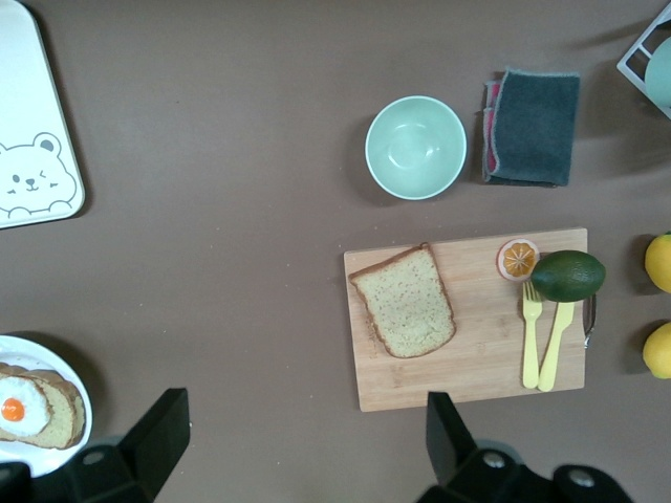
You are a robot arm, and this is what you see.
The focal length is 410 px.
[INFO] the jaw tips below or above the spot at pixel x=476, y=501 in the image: above
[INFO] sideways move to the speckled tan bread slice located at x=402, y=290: right: 10 centimeters
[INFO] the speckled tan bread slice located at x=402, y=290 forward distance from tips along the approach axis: 37 centimeters
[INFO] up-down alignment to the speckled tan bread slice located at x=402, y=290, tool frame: down: 3 centimeters
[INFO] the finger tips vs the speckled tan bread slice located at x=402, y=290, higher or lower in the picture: lower
